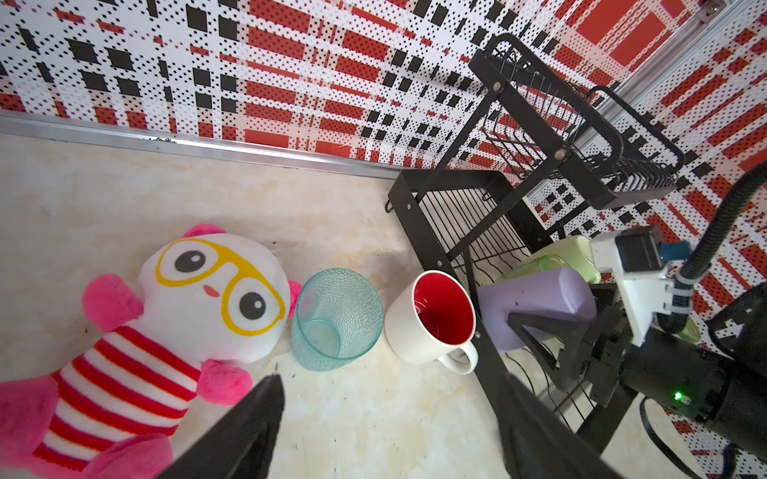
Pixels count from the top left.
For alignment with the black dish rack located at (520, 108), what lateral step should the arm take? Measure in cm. Maybe 13.1 cm to the right.
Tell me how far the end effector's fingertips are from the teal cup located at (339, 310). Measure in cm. About 21.3 cm.
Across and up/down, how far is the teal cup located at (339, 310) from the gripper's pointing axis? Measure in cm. To center the teal cup located at (339, 310) on the tool axis, the gripper moves 5.3 cm to the left and 11.6 cm down.
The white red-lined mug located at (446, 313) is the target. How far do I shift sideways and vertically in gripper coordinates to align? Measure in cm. It's 7.6 cm to the right and 15.4 cm down.
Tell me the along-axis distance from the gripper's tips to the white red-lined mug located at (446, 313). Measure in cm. That'd be 20.9 cm.
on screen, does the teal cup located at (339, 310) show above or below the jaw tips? The teal cup located at (339, 310) appears above the jaw tips in the photo.
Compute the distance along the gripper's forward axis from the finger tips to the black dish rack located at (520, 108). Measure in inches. 9.0 in from the fingertips.
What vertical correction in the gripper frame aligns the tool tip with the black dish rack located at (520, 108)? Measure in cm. The gripper's vertical error to the black dish rack located at (520, 108), expressed in its own frame, is 7.4 cm up.
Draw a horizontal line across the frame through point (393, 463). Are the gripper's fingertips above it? Yes.
